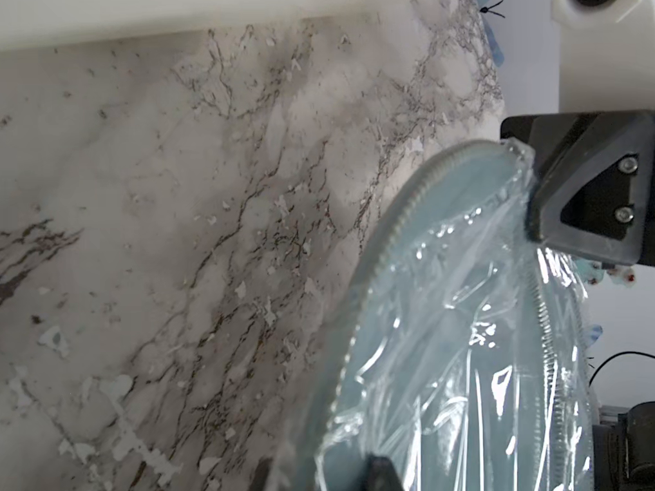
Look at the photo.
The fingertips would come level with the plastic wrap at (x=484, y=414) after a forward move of 4.5cm.
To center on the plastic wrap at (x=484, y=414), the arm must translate right.
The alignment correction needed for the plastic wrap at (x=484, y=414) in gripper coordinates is 6.0cm to the right and 3.4cm down.
